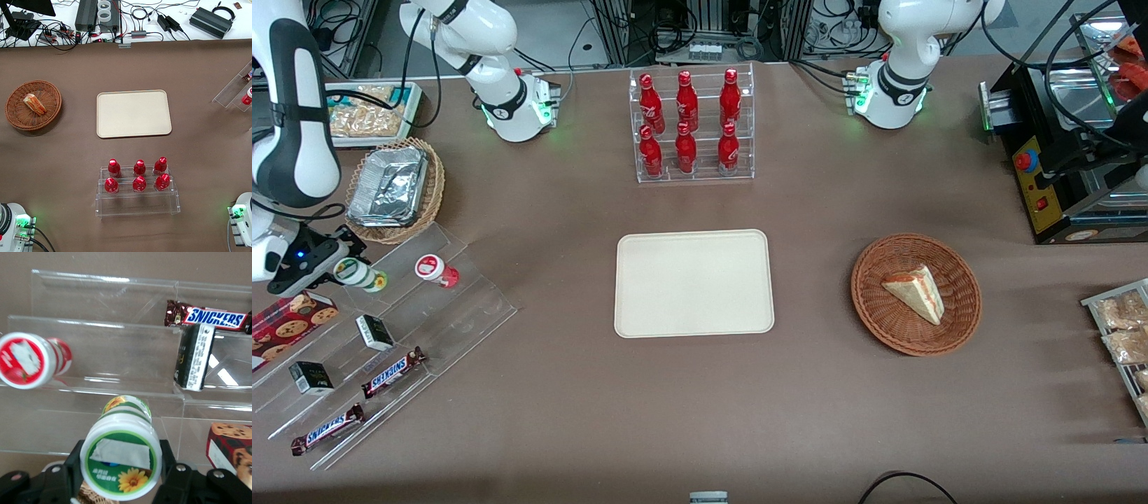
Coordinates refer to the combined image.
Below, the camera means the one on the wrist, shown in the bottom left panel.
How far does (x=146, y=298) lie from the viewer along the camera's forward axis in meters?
0.349

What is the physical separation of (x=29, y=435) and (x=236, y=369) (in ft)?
1.101

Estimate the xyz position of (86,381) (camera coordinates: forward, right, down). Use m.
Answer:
(0.360, -0.068, 0.005)

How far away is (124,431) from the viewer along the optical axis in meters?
0.125

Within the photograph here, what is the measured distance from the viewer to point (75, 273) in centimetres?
34.7

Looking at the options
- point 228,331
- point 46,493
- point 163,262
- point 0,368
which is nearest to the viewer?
point 46,493

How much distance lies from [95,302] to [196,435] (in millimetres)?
268

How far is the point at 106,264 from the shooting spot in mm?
343

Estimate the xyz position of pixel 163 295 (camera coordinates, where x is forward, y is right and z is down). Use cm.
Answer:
(34.7, 6.5, -14.3)

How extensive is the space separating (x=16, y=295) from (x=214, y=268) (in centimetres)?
34.4

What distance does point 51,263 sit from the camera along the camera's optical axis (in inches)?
13.64

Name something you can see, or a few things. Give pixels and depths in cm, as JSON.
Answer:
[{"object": "green gum", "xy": [121, 454], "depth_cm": 12.5}]

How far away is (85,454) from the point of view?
126 mm

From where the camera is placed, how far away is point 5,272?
0.351 meters

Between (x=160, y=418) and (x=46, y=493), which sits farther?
(x=160, y=418)

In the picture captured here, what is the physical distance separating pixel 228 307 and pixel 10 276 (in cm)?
37.9

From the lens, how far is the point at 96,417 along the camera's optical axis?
0.864 ft

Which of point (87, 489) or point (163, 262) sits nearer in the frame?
point (163, 262)
